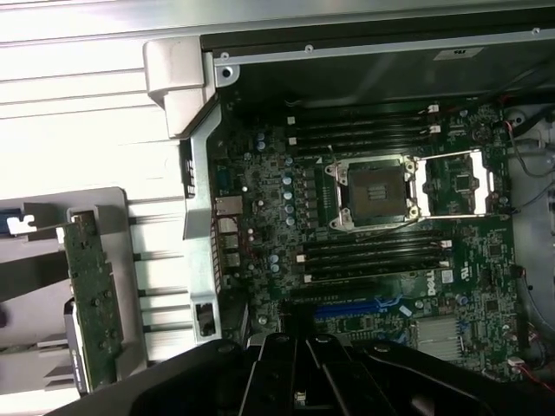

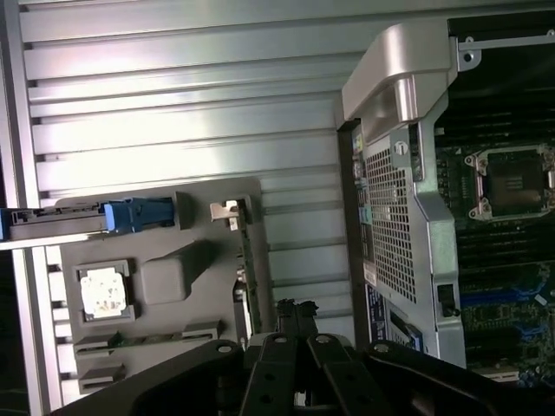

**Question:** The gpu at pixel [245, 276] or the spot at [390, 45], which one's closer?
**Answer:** The spot at [390, 45]

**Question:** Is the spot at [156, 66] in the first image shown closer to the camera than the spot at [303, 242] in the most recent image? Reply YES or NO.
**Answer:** YES

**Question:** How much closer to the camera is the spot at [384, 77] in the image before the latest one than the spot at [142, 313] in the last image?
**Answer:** 8.3 centimetres

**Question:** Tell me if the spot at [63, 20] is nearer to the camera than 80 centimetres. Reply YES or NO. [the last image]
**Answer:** YES

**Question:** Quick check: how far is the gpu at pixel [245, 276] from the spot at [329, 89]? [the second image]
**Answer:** Approx. 21.7 centimetres

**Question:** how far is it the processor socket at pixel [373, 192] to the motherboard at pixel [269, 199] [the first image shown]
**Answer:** Approx. 10.7 centimetres

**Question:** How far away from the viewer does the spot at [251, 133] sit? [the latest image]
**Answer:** Approx. 36.6 centimetres

